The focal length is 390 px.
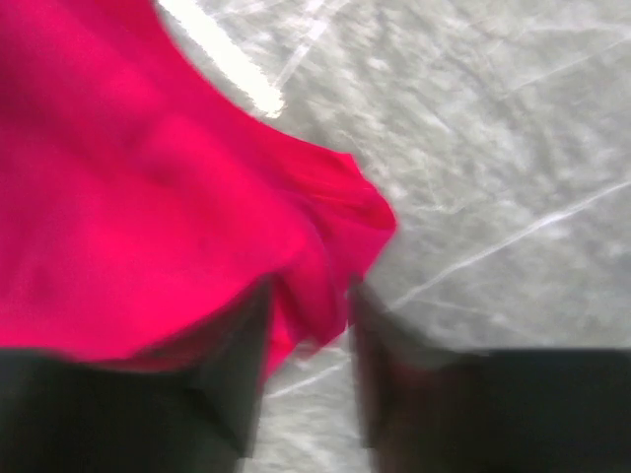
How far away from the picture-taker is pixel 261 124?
0.20 m

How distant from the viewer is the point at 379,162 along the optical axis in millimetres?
213

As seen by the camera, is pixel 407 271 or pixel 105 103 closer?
pixel 105 103

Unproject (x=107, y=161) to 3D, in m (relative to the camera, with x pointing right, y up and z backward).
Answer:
(-0.112, 0.038, -0.199)

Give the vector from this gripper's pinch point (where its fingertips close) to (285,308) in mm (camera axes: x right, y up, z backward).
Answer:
(-16, -24, -73)

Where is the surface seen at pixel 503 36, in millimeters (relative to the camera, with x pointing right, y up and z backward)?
(94, 104, -201)

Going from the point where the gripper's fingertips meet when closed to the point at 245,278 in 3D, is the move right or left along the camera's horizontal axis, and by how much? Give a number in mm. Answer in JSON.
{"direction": "left", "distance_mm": 38}

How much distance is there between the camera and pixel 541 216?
22.1 centimetres

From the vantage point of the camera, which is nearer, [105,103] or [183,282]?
[105,103]

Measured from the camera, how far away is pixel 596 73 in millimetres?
206

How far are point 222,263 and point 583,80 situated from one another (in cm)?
21.9

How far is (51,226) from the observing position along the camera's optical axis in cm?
20.8

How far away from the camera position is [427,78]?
0.672ft

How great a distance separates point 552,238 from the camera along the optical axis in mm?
224

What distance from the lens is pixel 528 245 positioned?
0.735 feet

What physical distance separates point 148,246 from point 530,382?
0.21 metres

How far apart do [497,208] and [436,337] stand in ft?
0.28

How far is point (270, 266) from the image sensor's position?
0.698ft

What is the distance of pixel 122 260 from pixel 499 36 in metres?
0.23

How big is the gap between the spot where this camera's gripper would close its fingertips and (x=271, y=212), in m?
0.07

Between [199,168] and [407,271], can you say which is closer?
[199,168]

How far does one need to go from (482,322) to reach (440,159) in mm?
102

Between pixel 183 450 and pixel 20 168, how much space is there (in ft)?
0.67

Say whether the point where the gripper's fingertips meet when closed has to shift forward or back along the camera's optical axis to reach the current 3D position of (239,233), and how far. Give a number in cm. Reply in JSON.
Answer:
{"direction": "forward", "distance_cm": 5.8}

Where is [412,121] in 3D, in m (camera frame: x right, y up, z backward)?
(0.048, 0.061, -0.209)
